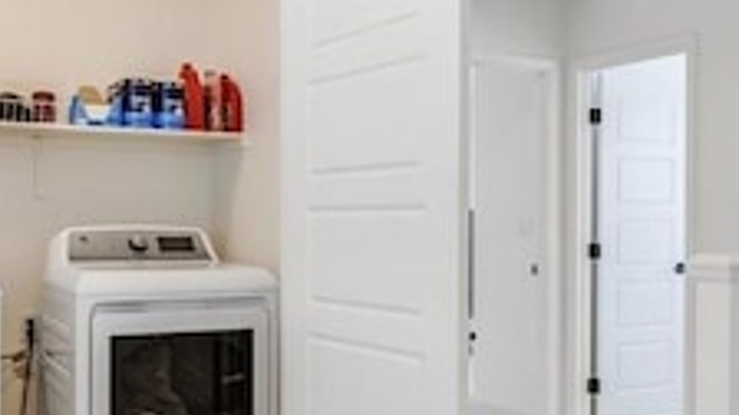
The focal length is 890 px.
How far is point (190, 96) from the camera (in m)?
3.456
